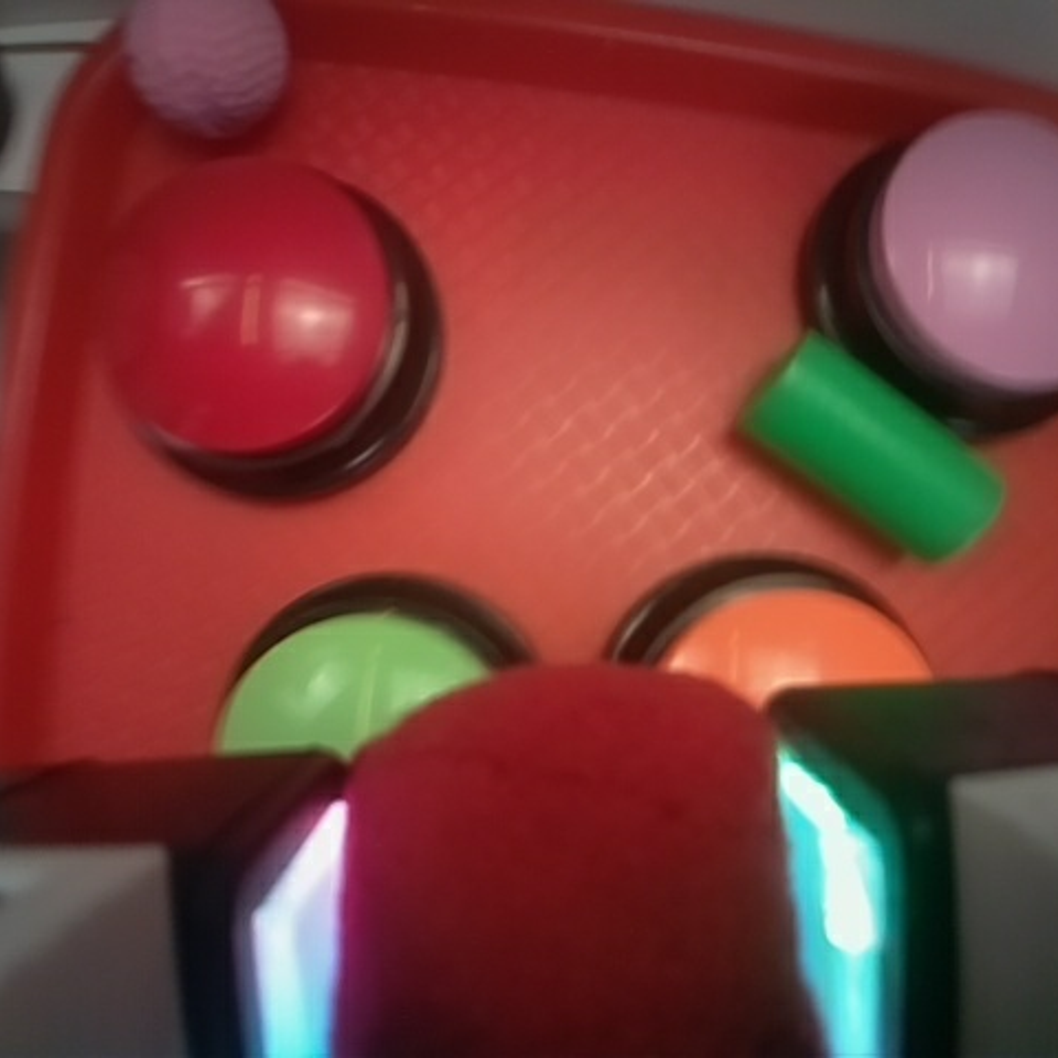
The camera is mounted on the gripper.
From where the picture was taken, the glossy red button near 250,287 is about six inches away.
